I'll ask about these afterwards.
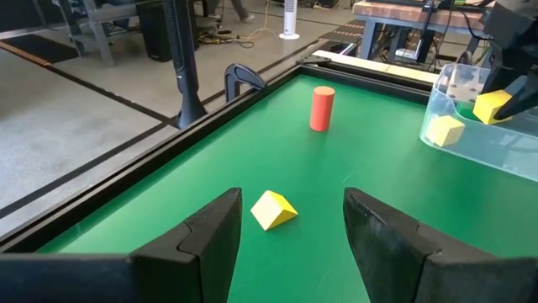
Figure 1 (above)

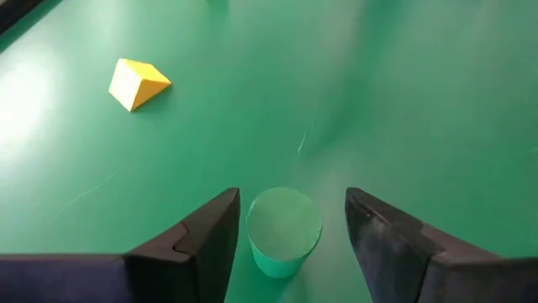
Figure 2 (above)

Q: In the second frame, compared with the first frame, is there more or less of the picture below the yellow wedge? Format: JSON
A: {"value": "more"}
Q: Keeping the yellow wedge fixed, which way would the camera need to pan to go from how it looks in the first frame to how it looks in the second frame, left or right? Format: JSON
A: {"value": "right"}
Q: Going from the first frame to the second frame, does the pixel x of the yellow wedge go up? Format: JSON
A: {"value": "no"}
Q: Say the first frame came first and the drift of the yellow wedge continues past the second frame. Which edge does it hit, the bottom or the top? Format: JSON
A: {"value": "the top"}
